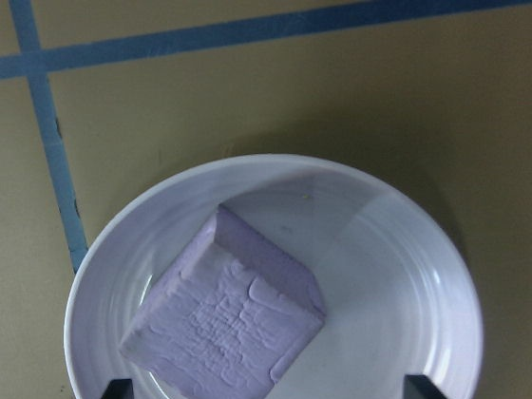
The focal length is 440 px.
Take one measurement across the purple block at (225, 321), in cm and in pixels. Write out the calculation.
Physical span ≈ 7.9 cm
Endpoints: (173, 387), (282, 251)
Span in pixels = √((282 - 173)² + (387 - 251)²) = 174 px
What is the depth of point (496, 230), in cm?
21.7
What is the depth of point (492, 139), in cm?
20.5
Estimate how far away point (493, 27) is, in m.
0.19
